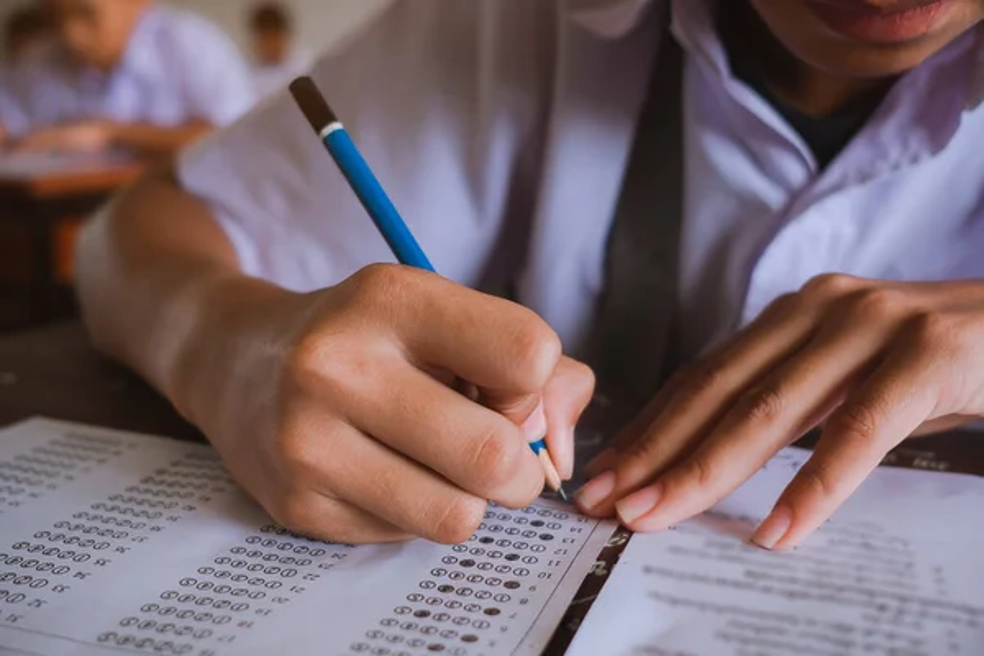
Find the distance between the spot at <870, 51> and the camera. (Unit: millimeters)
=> Somewhere near 484 millimeters.
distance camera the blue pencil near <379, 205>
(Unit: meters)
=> About 0.428 meters from the camera.
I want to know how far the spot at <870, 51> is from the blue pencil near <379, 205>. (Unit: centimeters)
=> Estimated: 17.5 centimeters.
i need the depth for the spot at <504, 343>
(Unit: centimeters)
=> Its depth is about 38.3 centimeters.
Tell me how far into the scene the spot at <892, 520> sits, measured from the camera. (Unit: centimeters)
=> I'd estimate 42.4 centimeters.
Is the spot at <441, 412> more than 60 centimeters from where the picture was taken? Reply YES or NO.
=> NO
